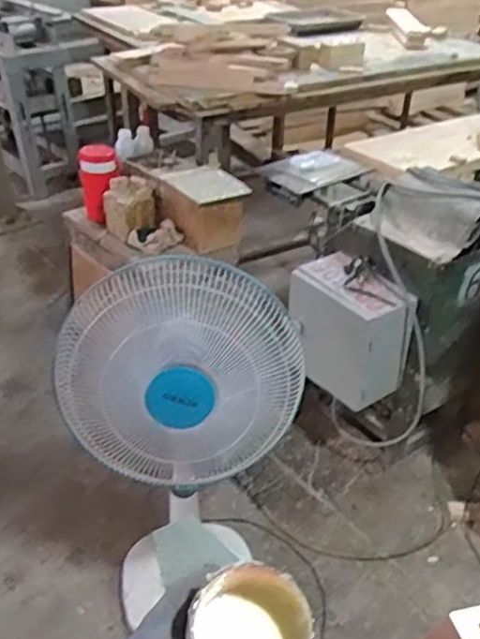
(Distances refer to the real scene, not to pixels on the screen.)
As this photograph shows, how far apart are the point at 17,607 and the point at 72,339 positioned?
35.19 inches

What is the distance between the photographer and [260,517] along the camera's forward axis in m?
1.821

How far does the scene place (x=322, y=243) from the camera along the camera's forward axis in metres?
2.010

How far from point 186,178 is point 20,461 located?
1.033 metres

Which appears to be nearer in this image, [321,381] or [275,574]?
[275,574]

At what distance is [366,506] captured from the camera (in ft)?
6.060

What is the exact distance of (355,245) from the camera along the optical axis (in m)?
1.809

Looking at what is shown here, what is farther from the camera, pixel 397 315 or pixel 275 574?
pixel 397 315

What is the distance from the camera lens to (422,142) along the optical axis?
223.9cm

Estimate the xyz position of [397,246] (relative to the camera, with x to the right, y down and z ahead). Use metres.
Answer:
(0.414, -0.187, 1.669)

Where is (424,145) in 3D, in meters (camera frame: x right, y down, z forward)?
(0.627, -0.585, 2.200)

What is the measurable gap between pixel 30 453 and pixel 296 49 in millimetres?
1747

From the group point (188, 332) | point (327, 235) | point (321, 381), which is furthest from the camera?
point (327, 235)

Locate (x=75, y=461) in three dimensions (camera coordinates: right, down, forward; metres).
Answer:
(-0.524, 0.454, 1.999)

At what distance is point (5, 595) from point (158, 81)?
1.738 meters

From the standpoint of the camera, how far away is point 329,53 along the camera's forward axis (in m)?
2.548

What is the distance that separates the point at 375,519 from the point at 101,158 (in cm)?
140.9

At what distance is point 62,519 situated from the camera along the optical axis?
1842mm

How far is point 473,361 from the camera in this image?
6.729ft

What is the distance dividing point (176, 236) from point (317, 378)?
0.584 m

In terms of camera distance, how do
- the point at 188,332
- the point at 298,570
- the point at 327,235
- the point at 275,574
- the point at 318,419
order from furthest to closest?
the point at 318,419 → the point at 327,235 → the point at 298,570 → the point at 188,332 → the point at 275,574

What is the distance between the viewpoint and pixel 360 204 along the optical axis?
198.9 centimetres
